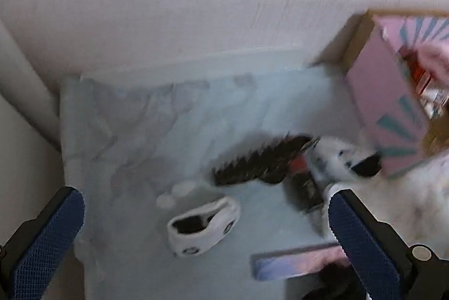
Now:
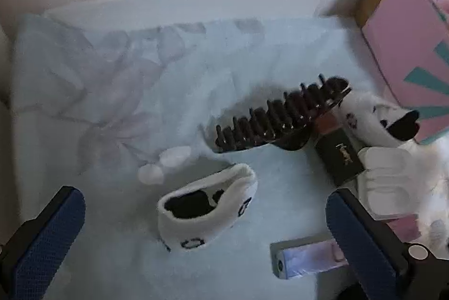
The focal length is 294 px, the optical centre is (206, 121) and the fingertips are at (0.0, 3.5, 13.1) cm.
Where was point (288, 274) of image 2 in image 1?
[262, 277]
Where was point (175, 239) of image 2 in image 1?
[179, 249]
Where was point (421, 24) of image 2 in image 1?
[387, 78]
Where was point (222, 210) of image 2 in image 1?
[211, 230]
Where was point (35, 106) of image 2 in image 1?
[80, 153]
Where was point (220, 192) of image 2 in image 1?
[211, 217]
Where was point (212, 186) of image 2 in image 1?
[205, 212]
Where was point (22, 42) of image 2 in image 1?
[66, 102]
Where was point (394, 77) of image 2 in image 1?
[369, 120]
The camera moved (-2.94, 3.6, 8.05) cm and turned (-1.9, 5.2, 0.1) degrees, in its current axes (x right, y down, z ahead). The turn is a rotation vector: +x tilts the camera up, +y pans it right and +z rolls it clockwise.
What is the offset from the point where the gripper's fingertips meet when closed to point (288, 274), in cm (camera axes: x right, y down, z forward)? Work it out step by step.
Match in image 1: (262, 277)
Lens distortion: large, but it mostly cancels out here
Corrected for the turn = (262, 277) rotated by (1.9, -5.2, -0.1) degrees = (234, 263)
Parallax in x = 234 - 288 = -54 px
Pixels from centre = 234 - 206 = 28 px
Depth = (focal length * move right - pixels from centre * move ahead) / parallax = (294 * (-2.94) - 28 * 8.05) / (-54) = (-864.36 - 225.4) / (-54) = -1089.76 / (-54) = 20.2 cm
Right of the camera ≈ 6.5 cm
Down from the camera ≈ 12.0 cm
Offset = (right, down, depth) - fingertips = (6.5, 12.0, 20.2) - (0.0, 3.5, 13.1) = (6.5, 8.5, 7.1) cm
Would closing now pinch that exact spot? no
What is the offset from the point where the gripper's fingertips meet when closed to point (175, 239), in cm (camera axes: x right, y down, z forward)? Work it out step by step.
Match in image 1: (179, 249)
Lens distortion: large, but it mostly cancels out here
Corrected for the turn = (179, 249) rotated by (1.9, -5.2, -0.1) degrees = (153, 239)
Parallax in x = 153 - 175 = -22 px
Pixels from centre = 153 - 206 = -53 px
Depth = (focal length * move right - pixels from centre * move ahead) / parallax = (294 * (-2.94) - (-53) * 8.05) / (-22) = (-864.36 - (-426.65)) / (-22) = -437.71 / (-22) = 19.9 cm
Right of the camera ≈ -2.2 cm
Down from the camera ≈ 8.5 cm
Offset = (right, down, depth) - fingertips = (-2.2, 8.5, 19.9) - (0.0, 3.5, 13.1) = (-2.2, 5.0, 6.8) cm
Would closing now pinch that exact spot? no
